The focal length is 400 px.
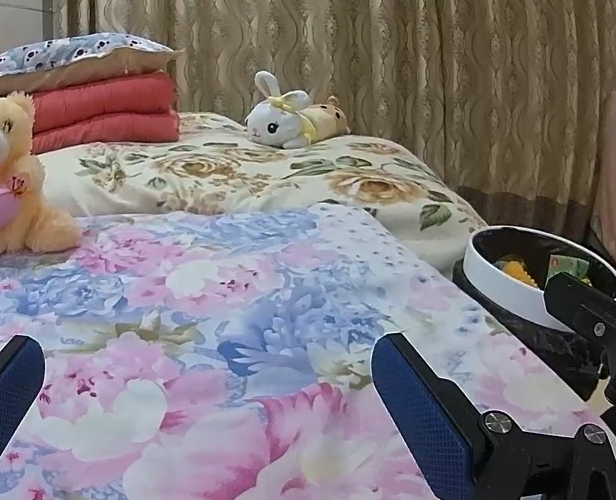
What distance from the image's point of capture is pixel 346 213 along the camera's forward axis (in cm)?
61.3

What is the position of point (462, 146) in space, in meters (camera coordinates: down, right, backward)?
(-0.452, 0.735, -1.738)

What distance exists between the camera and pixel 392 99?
5.449 ft

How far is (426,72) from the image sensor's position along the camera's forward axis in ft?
5.165

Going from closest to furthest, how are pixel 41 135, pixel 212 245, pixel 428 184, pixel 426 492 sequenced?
pixel 426 492, pixel 212 245, pixel 428 184, pixel 41 135

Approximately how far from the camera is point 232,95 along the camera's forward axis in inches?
67.01

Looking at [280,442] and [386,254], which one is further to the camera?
[386,254]

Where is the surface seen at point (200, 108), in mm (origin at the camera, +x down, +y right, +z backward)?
(-651, -476, -1723)

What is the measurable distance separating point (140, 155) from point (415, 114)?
127.4cm

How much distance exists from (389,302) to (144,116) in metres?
0.863

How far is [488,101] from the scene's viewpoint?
64.83 inches

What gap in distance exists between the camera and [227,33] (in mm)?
1583

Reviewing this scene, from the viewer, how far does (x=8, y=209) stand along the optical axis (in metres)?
0.365

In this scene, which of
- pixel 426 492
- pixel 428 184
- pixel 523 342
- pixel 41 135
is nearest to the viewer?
pixel 426 492

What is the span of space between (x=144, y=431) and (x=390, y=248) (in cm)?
36.5

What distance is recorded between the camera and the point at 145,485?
17.1 cm

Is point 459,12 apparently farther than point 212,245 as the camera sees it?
Yes

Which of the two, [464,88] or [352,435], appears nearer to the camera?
[352,435]

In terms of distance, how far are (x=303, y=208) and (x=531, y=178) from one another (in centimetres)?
159.3

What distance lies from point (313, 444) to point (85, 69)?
102.6 cm

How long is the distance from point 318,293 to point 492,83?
66.36 inches

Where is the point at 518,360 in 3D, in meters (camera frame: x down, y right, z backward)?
(0.088, 0.175, -0.288)

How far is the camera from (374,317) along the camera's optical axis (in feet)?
1.142
